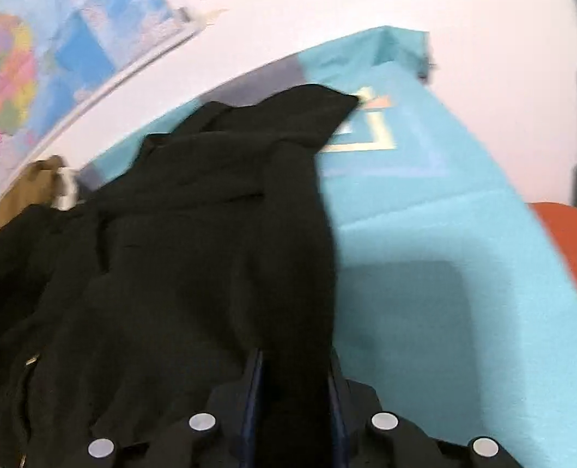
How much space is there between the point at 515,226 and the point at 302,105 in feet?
0.806

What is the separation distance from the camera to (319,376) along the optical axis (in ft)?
0.369

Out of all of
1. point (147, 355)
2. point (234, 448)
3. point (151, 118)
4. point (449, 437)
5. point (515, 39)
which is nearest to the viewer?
point (234, 448)

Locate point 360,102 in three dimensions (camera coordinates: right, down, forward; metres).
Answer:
(0.070, -0.132, 0.309)

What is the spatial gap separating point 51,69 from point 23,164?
256 mm

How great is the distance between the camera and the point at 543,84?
41.2 cm

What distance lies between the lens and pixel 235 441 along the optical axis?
6.8cm

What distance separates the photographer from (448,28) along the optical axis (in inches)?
15.41

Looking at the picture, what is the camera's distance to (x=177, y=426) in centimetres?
6.8

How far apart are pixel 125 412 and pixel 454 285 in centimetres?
17.2

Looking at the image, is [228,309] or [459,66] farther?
[459,66]

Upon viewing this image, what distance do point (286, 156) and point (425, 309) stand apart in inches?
5.64

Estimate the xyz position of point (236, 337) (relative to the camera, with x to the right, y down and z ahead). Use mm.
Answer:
(-24, 46, 145)

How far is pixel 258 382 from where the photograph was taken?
9.6 cm

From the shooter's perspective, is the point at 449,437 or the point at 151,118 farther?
the point at 151,118

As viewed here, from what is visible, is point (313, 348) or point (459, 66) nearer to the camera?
point (313, 348)

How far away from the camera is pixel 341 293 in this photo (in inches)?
6.40

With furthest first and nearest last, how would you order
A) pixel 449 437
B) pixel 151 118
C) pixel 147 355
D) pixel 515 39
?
pixel 151 118, pixel 515 39, pixel 147 355, pixel 449 437

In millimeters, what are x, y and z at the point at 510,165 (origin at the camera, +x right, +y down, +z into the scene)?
(423, -146, 532)

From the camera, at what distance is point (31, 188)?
470mm

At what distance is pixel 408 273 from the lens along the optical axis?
15.4 cm

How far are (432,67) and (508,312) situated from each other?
45.4cm

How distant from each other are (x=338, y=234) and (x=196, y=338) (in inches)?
3.85
